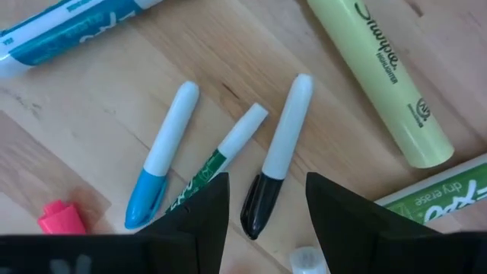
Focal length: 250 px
Question: Does nudging the blue marker @ (148,194) on its right side, as the camera sees it, move it closer or farther, relative to the green-and-white marker @ (450,190)?
Answer: Farther.

Question: From the viewpoint of someone facing the lens, which side is the green-and-white marker @ (450,190) on when compared to the blue marker @ (148,194), left or right?
Answer: Left.

